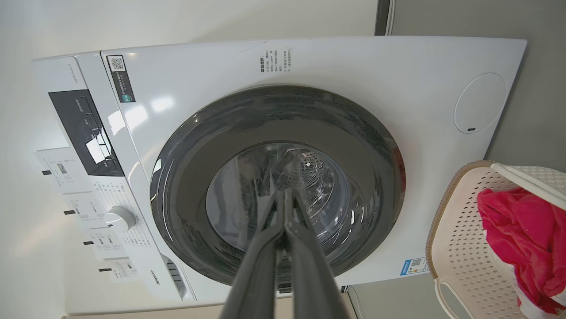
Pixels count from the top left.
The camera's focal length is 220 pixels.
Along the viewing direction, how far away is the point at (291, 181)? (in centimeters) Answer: 47.4 centimeters
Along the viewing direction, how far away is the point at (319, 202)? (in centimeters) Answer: 50.3 centimeters
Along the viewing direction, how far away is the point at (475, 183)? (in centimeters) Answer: 37.4 centimeters
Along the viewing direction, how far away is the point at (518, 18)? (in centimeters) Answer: 31.2 centimeters
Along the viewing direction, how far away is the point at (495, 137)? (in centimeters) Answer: 41.7 centimeters
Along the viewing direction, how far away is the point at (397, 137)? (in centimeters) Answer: 39.6 centimeters
